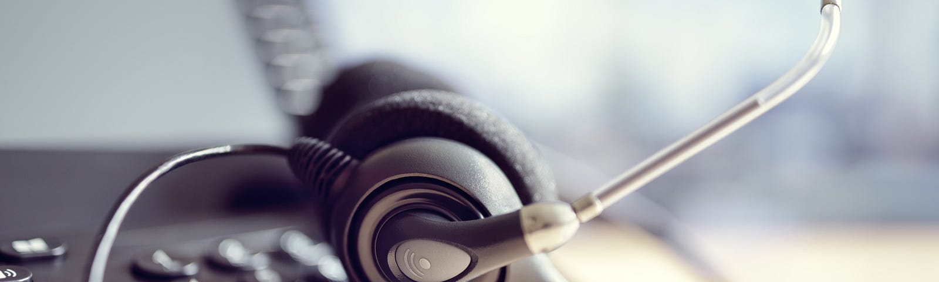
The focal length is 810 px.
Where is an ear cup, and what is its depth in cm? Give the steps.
Location: (453, 128)
Edge pixels: (353, 113), (547, 165)
Apparent span = sqrt((547 - 353)^2 + (165 - 113)^2) = 201 px
Real span ≈ 5.3 cm
Distance = focal length * real span / apparent span = 810 * 5.3 / 201 = 21.4 cm
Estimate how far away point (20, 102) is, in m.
0.257
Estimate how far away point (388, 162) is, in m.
0.202
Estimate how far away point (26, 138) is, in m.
0.259
